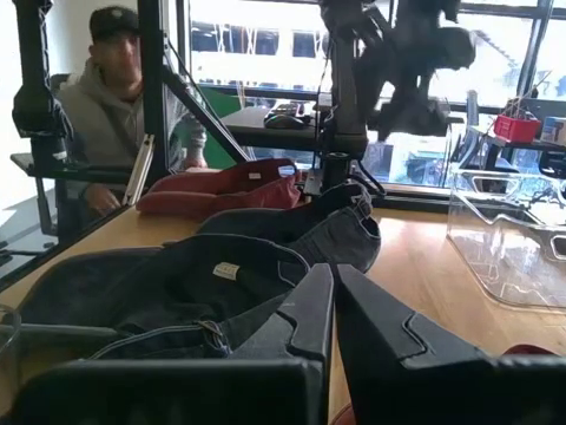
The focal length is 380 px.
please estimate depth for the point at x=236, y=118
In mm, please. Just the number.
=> 1352
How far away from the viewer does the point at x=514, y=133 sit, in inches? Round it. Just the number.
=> 87
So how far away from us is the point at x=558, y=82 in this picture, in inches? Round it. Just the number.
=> 128
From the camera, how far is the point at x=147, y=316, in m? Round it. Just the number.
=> 0.35
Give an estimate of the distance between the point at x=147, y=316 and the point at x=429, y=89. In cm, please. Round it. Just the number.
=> 40
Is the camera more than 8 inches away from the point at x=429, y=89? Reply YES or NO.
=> YES
